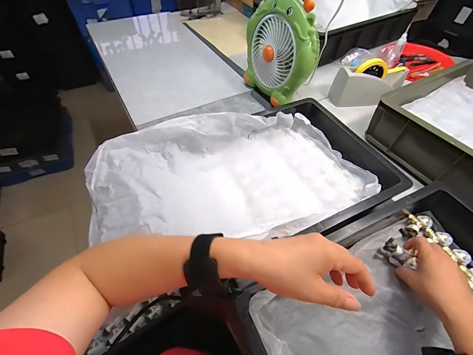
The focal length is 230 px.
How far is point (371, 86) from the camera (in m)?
0.67
